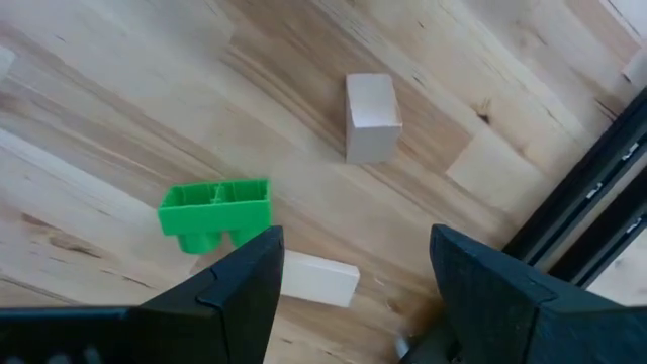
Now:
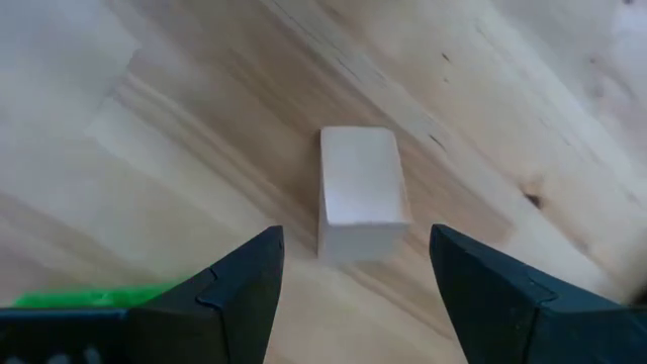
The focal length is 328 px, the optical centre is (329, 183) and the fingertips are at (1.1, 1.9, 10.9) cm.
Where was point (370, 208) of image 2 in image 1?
[378, 117]
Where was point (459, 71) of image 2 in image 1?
[430, 33]
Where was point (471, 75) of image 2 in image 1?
[438, 35]
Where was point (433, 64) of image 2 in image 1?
[413, 29]
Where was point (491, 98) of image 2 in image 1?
[452, 50]
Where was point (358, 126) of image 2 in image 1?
[369, 73]
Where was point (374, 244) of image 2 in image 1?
[381, 144]
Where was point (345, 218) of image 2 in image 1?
[363, 124]
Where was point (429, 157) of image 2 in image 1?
[414, 91]
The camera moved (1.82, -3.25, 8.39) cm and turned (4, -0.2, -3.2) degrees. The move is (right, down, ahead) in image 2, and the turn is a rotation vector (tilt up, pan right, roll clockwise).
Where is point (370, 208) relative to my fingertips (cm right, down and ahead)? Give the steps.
In image 1: (378, 117)
Lens distortion: small
Without the rotation = (378, 117) rotated by (-4, 0.2, 3.2) degrees = (382, 143)
Disparity in y = 143 - 208 = -65 px
Pixels from centre = 143 - 183 = -40 px
Depth = (focal length · move down - pixels from centre · move ahead) / disparity = (328 · (-3.25) - (-40) · 8.39) / (-65) = (-1066 - (-335.6)) / (-65) = -730.4 / (-65) = 11.2 cm
Right of the camera = (x - centre x) · depth / focal length = (370 - 329) · 11.2 / 328 = 1.4 cm
Down from the camera = (y - centre y) · depth / focal length = (208 - 183) · 11.2 / 328 = 0.9 cm
Offset = (right, down, depth) - fingertips = (1.4, 0.9, 11.2) - (1.1, 1.9, 10.9) = (0.3, -1.0, 0.3) cm
Between the fingers? maybe
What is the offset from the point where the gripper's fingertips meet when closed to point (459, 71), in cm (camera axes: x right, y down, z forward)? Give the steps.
In image 1: (430, 33)
Lens distortion: small
Without the rotation = (430, 33) rotated by (-4, 0.2, 3.2) degrees = (436, 65)
Disparity in x = 436 - 459 = -23 px
Pixels from centre = 436 - 329 = 107 px
Depth = (focal length · move right - pixels from centre · move ahead) / disparity = (328 · 1.82 - 107 · 8.39) / (-23) = (596.96 - 897.73) / (-23) = -300.77 / (-23) = 13.1 cm
Right of the camera = (x - centre x) · depth / focal length = (459 - 329) · 13.1 / 328 = 5.2 cm
Down from the camera = (y - centre y) · depth / focal length = (71 - 183) · 13.1 / 328 = -4.5 cm
Offset = (right, down, depth) - fingertips = (5.2, -4.5, 13.1) - (1.1, 1.9, 10.9) = (4.1, -6.4, 2.2) cm
Between the fingers? no
